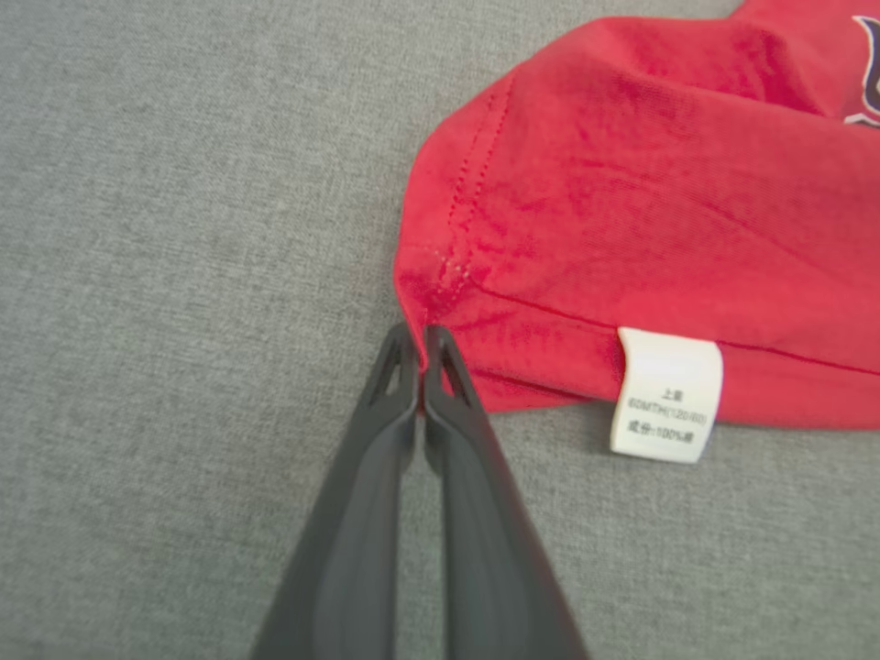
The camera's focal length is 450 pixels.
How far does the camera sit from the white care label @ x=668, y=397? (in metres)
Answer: 0.101 m.
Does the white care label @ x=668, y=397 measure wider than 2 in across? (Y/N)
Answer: N.
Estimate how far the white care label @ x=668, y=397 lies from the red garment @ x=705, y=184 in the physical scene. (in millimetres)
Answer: 52 mm.
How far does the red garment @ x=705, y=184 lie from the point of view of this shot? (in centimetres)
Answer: 10.6 cm.
